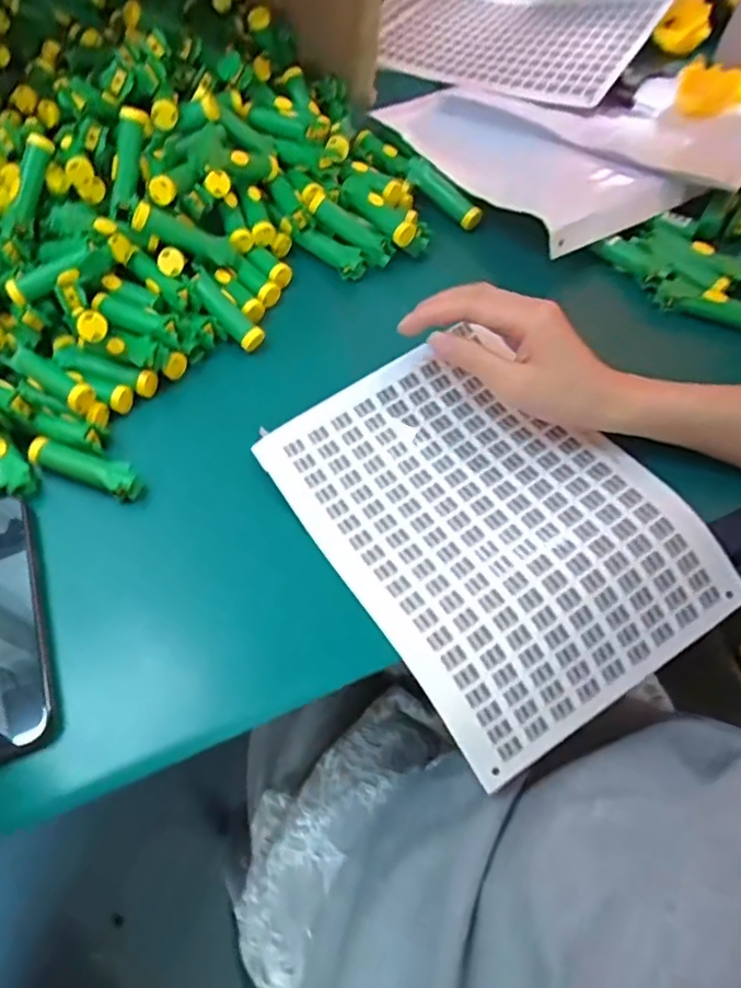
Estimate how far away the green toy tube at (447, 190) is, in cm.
55.5
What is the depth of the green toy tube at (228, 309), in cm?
47.9
